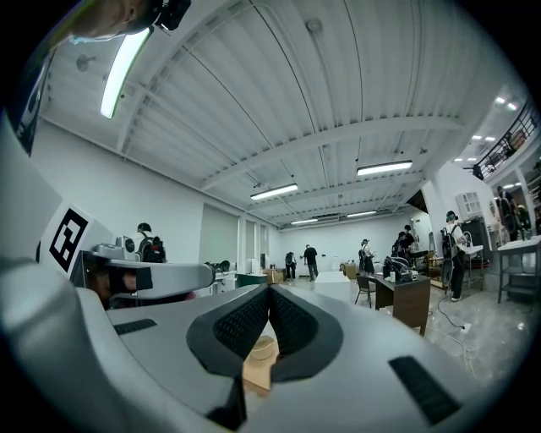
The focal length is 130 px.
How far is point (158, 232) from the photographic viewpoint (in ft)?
6.608

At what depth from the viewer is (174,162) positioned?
2089mm

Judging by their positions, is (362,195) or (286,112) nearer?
(286,112)

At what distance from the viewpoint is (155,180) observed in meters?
2.030

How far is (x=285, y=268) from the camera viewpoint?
17.029ft

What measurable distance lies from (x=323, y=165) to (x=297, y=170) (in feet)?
1.781

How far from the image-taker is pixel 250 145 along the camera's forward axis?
1.924 meters

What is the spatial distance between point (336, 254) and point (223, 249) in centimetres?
417.6

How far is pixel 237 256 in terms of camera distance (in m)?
3.954

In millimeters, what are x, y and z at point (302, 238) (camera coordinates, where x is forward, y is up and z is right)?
(5130, -814, 1379)

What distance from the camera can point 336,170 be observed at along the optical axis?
100.30 inches

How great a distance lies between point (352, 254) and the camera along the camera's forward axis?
4447mm

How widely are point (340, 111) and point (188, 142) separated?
231.9cm

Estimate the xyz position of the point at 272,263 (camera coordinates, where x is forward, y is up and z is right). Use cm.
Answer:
(502.2, -180.0, 15.4)

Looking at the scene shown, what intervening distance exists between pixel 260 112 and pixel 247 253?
4.009m

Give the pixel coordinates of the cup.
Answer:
(260, 345)

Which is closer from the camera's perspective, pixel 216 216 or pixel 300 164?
pixel 300 164

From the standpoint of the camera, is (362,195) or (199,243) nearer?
(199,243)
